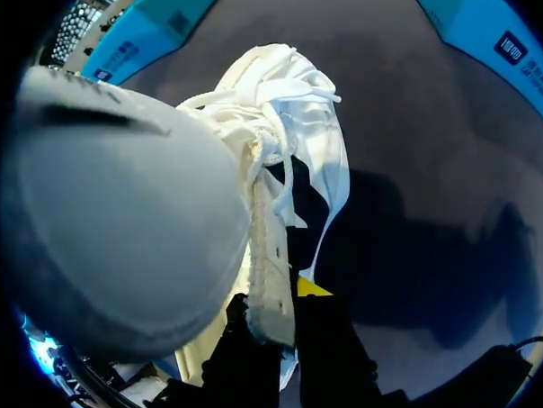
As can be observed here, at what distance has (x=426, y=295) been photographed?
115mm

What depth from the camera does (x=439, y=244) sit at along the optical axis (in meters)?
0.11

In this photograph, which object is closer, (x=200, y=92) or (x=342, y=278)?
(x=342, y=278)

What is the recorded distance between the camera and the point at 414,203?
0.12 m

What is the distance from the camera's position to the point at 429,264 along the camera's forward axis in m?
0.12

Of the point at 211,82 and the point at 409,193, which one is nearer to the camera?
the point at 409,193

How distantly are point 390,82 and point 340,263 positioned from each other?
178 mm

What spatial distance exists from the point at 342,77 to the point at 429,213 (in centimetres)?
14.7

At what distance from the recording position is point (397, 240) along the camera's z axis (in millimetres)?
129

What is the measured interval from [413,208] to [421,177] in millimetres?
28

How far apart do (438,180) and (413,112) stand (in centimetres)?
6.7

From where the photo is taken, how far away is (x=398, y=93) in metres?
0.13

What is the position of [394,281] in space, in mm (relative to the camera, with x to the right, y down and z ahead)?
(104, 67, 128)

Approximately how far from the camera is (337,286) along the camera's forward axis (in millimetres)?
144

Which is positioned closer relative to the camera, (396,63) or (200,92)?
(396,63)

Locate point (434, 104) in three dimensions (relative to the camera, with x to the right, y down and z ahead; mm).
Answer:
(155, -100, 113)

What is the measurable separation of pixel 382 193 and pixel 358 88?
100 mm

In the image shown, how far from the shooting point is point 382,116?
132mm

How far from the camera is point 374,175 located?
0.445ft

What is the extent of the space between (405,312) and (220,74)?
0.33 m

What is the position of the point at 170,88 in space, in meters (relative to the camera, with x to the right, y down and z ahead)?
(-0.156, -0.170, 0.215)
